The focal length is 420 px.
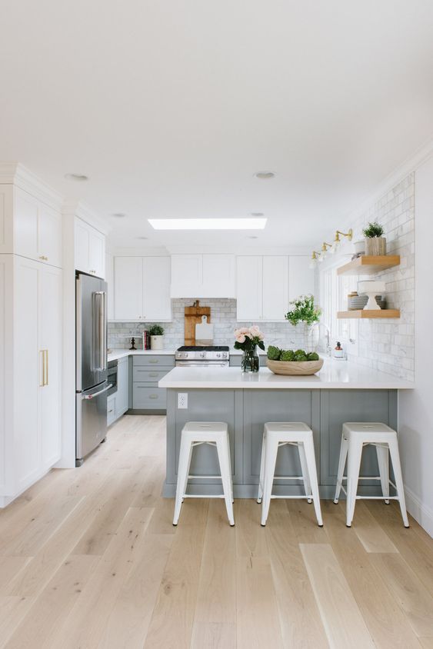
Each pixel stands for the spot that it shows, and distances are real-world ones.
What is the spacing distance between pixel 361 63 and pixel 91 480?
348 cm

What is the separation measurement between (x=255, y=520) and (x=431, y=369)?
1523 millimetres

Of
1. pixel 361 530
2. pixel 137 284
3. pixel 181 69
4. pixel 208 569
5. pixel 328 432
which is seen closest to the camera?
pixel 181 69

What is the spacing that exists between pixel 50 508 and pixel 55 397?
103 centimetres

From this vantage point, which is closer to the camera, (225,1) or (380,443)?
(225,1)

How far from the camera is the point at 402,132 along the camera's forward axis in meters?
2.52

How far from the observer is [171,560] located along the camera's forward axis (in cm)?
235

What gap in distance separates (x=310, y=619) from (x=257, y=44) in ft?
8.08

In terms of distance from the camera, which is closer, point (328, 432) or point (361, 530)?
point (361, 530)

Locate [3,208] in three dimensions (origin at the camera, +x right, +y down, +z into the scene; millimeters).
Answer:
(-1529, -831, 3027)

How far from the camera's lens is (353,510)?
2750 millimetres

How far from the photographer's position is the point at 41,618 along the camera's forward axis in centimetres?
189

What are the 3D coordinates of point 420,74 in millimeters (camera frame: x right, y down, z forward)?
(921, -1128, 1906)

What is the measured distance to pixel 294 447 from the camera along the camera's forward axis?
3.21 meters

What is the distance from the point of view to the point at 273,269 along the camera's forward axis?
20.7 ft

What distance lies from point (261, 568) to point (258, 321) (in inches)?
169

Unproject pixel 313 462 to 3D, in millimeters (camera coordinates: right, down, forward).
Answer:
(631, 898, 2744)

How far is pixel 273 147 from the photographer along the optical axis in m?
2.71

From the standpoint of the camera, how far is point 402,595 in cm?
204

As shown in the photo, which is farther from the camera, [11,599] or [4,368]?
[4,368]

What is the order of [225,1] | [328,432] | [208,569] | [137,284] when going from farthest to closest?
1. [137,284]
2. [328,432]
3. [208,569]
4. [225,1]

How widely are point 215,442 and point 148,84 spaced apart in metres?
2.12

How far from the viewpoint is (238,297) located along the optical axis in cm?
632
